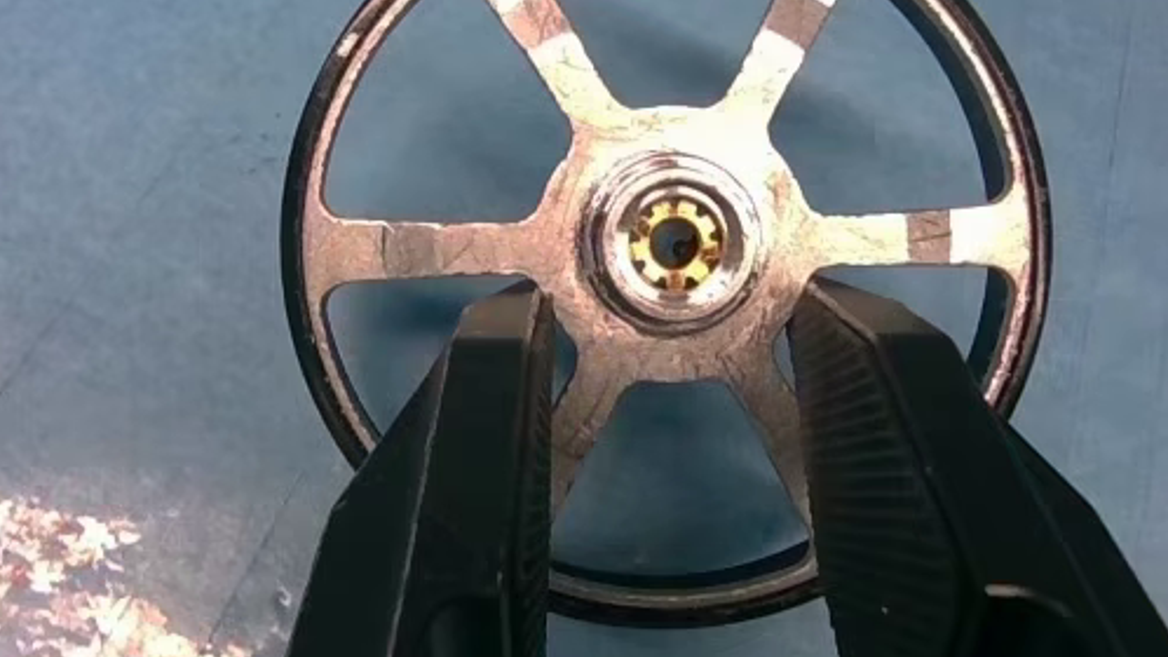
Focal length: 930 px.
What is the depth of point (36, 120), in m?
0.149
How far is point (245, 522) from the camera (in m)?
0.130
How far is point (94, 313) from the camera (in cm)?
13.9
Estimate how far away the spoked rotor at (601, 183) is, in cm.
9.9
